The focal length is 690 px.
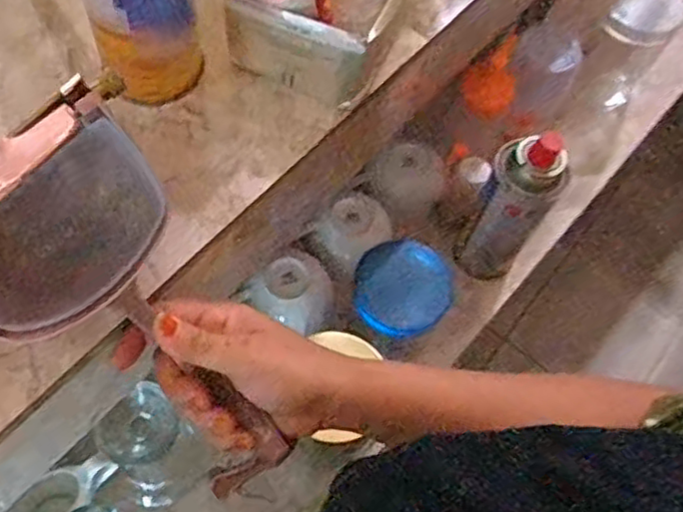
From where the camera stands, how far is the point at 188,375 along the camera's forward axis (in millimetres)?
388

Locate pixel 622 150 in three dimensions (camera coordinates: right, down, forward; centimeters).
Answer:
(34.5, -12.9, 89.0)

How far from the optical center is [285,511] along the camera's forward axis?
62.8cm

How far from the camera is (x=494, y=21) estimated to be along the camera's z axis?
733 millimetres

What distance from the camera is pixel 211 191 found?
430mm

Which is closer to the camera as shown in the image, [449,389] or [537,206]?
[449,389]

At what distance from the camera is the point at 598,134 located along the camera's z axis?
0.881 metres

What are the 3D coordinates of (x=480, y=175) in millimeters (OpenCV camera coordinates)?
(139, -81, 717)

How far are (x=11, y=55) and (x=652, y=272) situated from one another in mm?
1598

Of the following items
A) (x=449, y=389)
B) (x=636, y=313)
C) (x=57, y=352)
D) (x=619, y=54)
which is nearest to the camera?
(x=57, y=352)

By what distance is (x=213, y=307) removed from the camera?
1.294 ft

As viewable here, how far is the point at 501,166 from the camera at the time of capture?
0.624 meters

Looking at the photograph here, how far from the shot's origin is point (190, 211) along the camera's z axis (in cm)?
42.2

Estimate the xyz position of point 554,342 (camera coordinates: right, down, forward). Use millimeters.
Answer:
(563, 233, 1874)

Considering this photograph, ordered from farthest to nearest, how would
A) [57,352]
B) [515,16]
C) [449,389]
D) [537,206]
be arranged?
[515,16], [537,206], [449,389], [57,352]

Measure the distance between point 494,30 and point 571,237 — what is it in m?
1.075

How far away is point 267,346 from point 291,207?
1.078 feet

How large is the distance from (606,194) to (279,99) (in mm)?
1375

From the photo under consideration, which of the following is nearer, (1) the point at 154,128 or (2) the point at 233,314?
(2) the point at 233,314

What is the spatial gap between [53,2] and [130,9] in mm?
135

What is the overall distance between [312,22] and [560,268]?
4.868 feet

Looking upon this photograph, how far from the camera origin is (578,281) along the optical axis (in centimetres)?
177.5

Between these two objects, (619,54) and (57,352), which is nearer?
(57,352)
